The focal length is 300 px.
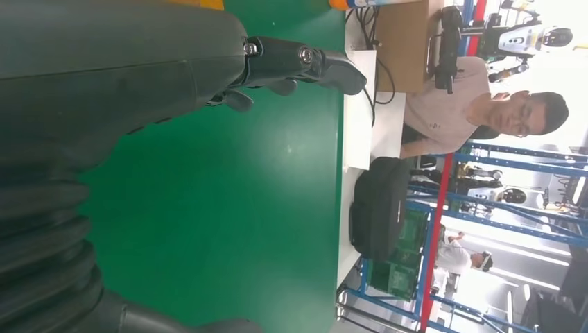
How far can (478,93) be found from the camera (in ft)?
3.622

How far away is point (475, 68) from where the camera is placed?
1105 millimetres
